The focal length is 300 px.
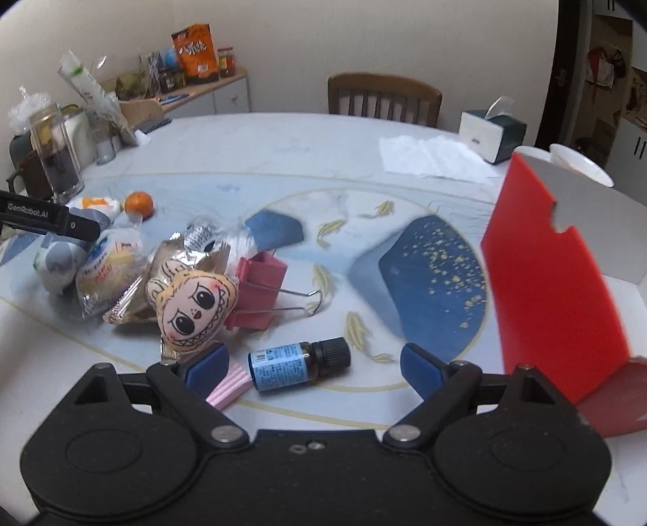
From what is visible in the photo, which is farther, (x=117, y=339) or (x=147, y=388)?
(x=117, y=339)

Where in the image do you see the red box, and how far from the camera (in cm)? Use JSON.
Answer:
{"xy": [554, 275], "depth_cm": 14.0}

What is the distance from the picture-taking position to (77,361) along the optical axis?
0.608 feet

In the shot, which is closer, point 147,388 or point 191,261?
point 147,388

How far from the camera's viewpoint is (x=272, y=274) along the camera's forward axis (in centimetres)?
19.5

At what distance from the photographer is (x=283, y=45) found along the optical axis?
96.0 centimetres

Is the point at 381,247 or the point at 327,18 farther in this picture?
the point at 327,18

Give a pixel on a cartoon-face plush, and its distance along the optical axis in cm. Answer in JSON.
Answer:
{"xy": [190, 310], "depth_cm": 15.8}

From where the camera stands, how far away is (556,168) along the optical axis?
19.9cm

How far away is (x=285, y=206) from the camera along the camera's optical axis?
0.330m

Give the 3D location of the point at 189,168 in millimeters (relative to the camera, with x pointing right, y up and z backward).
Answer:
(-198, 167, -418)

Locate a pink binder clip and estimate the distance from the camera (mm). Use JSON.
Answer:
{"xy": [259, 289], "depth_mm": 195}

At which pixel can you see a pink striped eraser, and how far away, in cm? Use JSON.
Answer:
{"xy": [229, 389], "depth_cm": 17.6}

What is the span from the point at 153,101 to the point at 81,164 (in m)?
0.286

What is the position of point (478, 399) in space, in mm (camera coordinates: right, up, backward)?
(53, -40, -82)

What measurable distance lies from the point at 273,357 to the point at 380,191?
0.259m

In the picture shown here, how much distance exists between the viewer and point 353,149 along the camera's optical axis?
1.459 ft

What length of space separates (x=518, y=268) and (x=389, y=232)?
136 mm

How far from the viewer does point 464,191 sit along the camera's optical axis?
1.195 ft

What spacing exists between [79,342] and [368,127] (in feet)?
1.867

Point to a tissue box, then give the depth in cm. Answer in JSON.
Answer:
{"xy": [491, 136], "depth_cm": 40.8}

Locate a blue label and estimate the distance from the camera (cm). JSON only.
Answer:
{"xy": [297, 364], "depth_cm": 17.1}

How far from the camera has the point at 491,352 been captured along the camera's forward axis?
19.6 cm
